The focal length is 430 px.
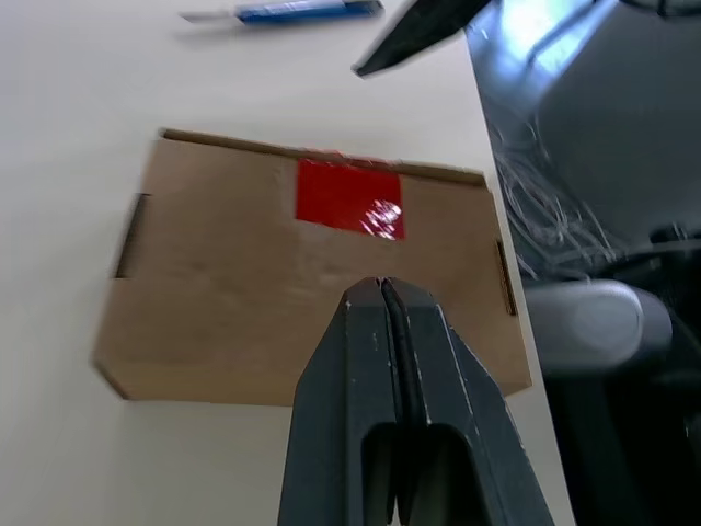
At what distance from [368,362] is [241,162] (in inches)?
4.57

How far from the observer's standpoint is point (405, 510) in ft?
0.21

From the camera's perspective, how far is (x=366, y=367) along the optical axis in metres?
0.06

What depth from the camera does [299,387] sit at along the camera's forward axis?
0.06m

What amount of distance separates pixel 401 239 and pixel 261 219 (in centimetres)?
5.1

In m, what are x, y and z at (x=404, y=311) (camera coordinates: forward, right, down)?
(0.072, 0.009, 0.008)

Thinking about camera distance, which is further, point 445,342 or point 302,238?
point 302,238

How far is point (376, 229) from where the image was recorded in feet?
0.52

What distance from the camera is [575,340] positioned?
1.062ft

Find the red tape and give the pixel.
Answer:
[347, 197]

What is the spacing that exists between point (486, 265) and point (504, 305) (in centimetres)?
1.6

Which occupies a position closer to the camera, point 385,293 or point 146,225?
point 385,293

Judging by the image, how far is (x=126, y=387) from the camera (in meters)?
0.15

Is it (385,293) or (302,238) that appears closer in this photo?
(385,293)

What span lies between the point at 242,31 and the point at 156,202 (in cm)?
19.8

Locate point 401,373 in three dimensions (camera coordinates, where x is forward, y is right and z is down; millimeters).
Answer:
(63, 8, 16)

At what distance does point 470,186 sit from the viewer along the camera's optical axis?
0.18 m

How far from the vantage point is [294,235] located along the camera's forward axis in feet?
0.49
